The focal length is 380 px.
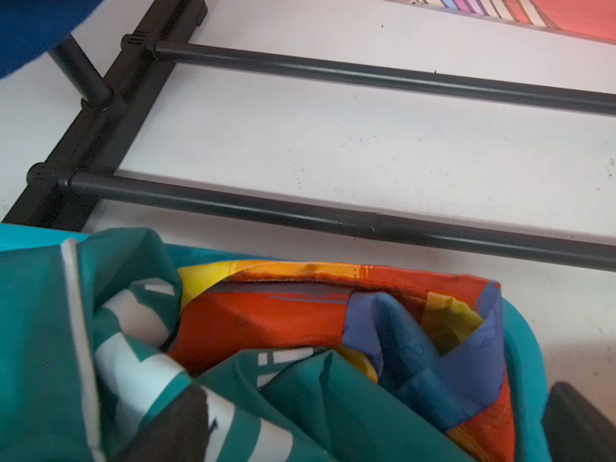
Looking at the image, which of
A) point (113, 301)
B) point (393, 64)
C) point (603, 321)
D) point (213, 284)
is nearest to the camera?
point (113, 301)

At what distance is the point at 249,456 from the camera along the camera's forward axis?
12.7 centimetres

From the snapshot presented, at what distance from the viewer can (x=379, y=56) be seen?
1.383 feet

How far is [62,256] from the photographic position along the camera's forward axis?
157 millimetres

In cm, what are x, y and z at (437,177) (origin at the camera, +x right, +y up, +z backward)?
(12.3, 4.7, -34.0)

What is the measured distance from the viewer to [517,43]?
0.41 metres

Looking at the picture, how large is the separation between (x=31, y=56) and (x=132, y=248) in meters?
0.17

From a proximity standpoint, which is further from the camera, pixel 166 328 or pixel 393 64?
pixel 393 64

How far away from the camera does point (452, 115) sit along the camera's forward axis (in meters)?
0.37

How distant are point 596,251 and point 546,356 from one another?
83 mm

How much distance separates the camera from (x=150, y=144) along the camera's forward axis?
39.9cm

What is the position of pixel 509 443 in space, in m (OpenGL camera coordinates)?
(0.084, -0.081, -0.152)

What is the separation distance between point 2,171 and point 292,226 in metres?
0.28

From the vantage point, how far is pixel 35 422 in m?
0.12

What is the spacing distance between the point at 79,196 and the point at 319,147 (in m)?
0.21

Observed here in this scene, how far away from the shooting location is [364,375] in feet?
0.54

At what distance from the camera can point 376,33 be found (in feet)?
1.45

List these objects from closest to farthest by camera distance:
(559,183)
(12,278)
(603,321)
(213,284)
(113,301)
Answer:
(12,278) < (113,301) < (213,284) < (603,321) < (559,183)

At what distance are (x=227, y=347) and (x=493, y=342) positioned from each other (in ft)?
0.37

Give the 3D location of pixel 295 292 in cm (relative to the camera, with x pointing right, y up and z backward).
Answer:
(-0.4, -2.5, -18.1)

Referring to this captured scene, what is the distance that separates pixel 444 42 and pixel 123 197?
0.37m

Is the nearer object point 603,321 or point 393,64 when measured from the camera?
point 603,321

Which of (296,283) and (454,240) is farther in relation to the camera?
(454,240)
